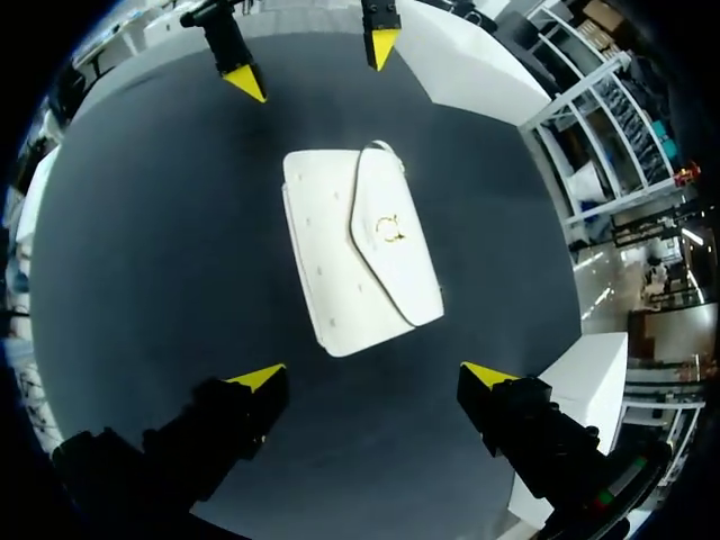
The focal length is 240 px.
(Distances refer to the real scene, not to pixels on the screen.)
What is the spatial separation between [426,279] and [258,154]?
262 millimetres

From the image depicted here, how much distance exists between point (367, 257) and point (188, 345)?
0.222 meters

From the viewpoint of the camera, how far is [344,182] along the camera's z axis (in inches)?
8.70

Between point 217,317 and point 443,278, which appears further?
point 443,278

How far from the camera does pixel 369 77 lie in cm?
33.5

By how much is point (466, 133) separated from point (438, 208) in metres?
0.216

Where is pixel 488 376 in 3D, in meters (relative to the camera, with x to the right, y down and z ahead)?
(0.051, 0.042, 0.089)

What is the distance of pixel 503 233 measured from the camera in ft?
1.181

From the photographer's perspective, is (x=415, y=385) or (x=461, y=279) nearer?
(x=415, y=385)

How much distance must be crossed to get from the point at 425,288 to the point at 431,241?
3.91 inches

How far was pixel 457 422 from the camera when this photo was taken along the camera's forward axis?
0.283 m

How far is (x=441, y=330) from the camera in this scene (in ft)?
0.968

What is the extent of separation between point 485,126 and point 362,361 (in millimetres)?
532

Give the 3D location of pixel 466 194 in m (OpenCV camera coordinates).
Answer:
(0.151, -0.138, 0.346)

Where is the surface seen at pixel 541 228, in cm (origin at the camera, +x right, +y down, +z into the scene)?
(36.1, -10.9, 40.8)

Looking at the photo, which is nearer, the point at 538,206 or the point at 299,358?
the point at 299,358

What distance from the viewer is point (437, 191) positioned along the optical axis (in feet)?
1.073

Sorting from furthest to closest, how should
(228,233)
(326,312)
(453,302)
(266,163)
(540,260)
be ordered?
(540,260) → (453,302) → (266,163) → (228,233) → (326,312)

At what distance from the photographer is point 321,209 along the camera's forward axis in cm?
21.1

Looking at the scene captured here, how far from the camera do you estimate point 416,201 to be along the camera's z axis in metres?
0.312

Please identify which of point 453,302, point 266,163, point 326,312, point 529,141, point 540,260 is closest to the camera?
point 326,312

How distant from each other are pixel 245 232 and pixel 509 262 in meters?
0.391

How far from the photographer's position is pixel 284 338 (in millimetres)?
238
